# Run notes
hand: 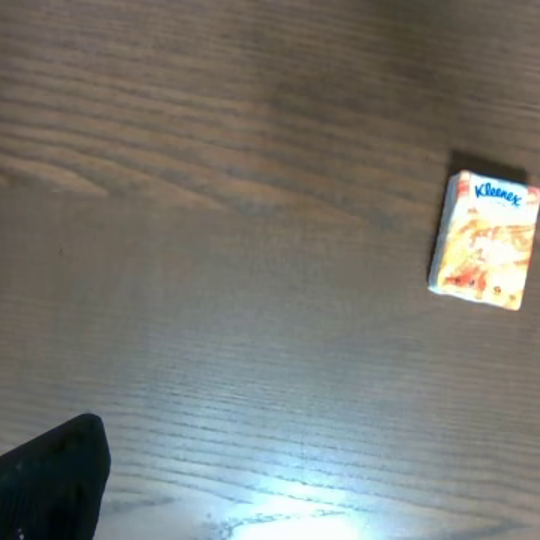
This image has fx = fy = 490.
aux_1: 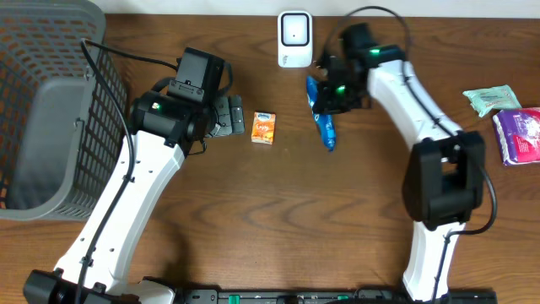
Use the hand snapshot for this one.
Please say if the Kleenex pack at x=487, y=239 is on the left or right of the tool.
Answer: Right.
